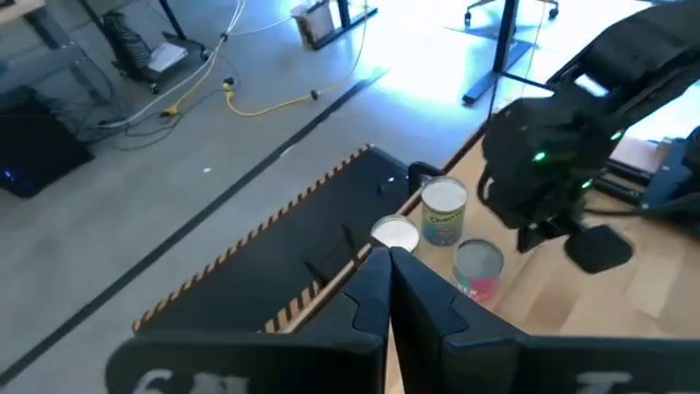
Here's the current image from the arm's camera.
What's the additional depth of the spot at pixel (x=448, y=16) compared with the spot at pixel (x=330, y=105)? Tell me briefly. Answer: Around 0.54 metres, I think.
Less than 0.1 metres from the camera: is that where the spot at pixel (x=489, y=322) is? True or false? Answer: True.
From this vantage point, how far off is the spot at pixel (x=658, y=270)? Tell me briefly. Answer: Roughly 0.55 metres from the viewpoint.
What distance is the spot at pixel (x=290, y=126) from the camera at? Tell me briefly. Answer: About 2.31 metres.
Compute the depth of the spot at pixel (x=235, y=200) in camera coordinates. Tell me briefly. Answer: Close to 1.96 metres.
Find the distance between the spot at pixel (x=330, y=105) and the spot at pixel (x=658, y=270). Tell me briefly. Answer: 2.08 metres
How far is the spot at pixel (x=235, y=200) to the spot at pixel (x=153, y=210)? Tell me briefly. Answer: Somewhere around 0.49 metres.
